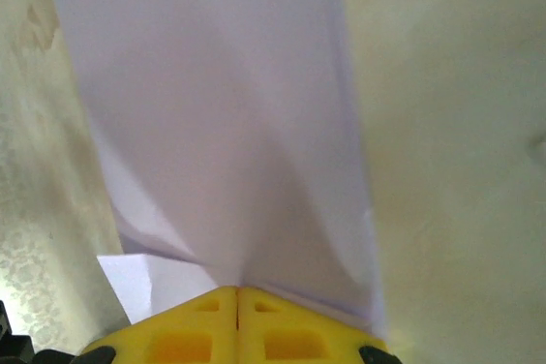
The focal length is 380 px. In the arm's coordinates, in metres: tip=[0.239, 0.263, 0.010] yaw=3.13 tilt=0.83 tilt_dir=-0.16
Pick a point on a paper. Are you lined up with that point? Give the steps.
Paper: at (217, 111)
Going straight down, the gripper lands at: (244, 303)
Offset right in the image ≈ -0.008 m
Offset up in the image ≈ 0.048 m
Image right, in the arm's axes = (cos(yaw), sin(yaw)) = (cos(3.13), sin(3.13)) = (-1.000, 0.012)
Image up, in the arm's axes = (-sin(yaw), cos(yaw)) = (-0.012, -1.000)
Move = offset right × image right + offset up × image up = -0.008 × (-1.000, 0.012) + 0.048 × (-0.012, -1.000) = (0.007, -0.048) m
Target = tip + move = (0.239, 0.263) + (0.007, -0.048) = (0.246, 0.215) m
Distance to move = √(0.007² + (-0.048)²) = 0.049 m
Lined up (within 0.02 m)? 0.049 ≥ 0.02, so no
